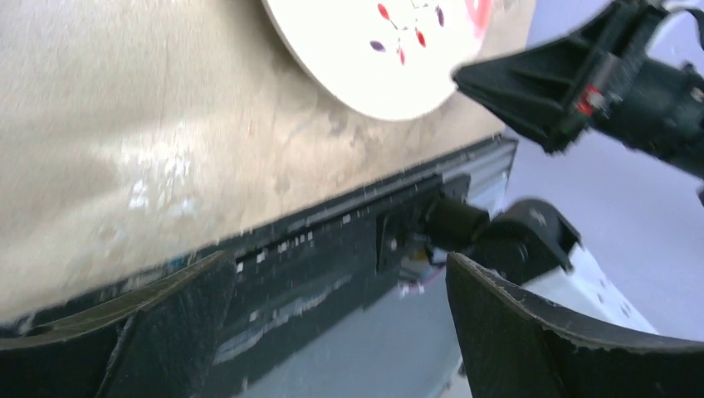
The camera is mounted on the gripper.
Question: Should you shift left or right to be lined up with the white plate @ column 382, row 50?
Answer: right

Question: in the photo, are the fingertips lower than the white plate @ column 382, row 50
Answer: yes

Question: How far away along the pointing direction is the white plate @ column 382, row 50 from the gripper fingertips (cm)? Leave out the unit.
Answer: 15.0

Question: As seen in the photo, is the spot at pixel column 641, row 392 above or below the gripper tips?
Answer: below

